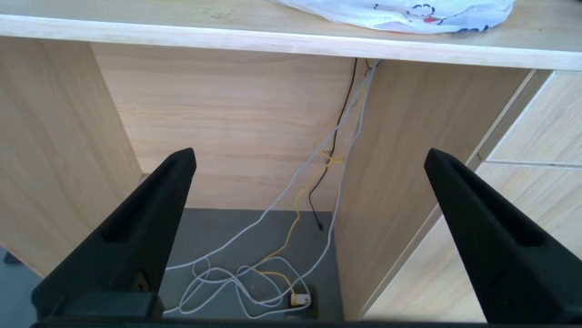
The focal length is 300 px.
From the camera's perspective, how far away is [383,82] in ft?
2.53

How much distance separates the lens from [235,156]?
107.7cm

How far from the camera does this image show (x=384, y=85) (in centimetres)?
77.1

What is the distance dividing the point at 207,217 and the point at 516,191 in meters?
1.08

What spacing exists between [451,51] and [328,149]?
82.6cm

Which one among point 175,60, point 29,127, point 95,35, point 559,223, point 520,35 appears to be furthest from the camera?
point 175,60

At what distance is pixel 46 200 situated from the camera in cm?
65.9

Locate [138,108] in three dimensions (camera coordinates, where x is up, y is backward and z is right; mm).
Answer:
(191, -925, -474)

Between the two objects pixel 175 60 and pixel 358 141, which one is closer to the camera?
pixel 175 60

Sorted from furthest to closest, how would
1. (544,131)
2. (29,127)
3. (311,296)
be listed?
(311,296) > (29,127) > (544,131)

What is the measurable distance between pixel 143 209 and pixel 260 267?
1.11m

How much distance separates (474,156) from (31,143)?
0.81 metres

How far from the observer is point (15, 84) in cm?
57.4

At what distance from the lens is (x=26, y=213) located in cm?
61.8

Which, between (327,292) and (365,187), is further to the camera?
(327,292)

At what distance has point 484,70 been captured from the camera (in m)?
0.42

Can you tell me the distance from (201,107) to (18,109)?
1.421ft

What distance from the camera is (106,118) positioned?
86.8cm

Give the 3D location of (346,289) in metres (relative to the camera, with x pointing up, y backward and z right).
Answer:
(-0.406, -1.049, 0.182)

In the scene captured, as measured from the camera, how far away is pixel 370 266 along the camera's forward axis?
82.9cm

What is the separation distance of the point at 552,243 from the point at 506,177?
42.2cm

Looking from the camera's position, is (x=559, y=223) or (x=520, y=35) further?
(x=559, y=223)

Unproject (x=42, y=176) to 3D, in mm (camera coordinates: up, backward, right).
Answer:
(-10, -644, -537)
